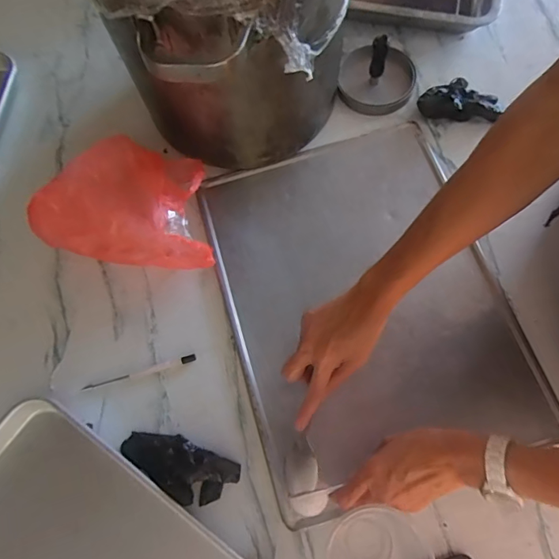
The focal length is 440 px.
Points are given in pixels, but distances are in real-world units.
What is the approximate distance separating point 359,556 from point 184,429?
9.21 inches

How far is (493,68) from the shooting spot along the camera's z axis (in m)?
0.67

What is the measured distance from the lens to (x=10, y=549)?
0.48m

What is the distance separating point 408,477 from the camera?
40.1 centimetres

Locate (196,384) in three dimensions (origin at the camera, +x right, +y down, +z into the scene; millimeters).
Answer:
(-100, 127, 528)

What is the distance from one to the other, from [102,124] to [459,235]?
54.4cm

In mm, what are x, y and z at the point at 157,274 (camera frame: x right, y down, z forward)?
(-160, -7, 577)

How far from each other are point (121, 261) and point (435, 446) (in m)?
0.42

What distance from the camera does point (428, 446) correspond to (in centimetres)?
40.5

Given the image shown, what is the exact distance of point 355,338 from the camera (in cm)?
43.5

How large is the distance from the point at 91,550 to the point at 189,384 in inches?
8.37

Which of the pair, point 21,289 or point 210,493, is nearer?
point 210,493

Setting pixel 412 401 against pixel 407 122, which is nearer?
pixel 412 401

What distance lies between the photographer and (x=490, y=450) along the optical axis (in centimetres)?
36.9

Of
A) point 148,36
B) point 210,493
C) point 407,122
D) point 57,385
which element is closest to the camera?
point 148,36

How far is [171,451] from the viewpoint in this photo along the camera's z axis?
0.49 m

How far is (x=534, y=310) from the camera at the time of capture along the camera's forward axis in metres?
0.54

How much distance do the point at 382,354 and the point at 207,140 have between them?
1.147ft

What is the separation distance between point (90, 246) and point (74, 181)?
80 mm

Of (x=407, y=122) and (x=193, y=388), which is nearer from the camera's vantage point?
(x=193, y=388)

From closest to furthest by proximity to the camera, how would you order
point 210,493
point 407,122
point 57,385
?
point 210,493, point 57,385, point 407,122

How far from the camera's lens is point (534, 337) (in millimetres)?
531

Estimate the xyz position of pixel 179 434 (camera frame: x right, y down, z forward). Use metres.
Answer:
(-0.116, 0.180, 0.505)
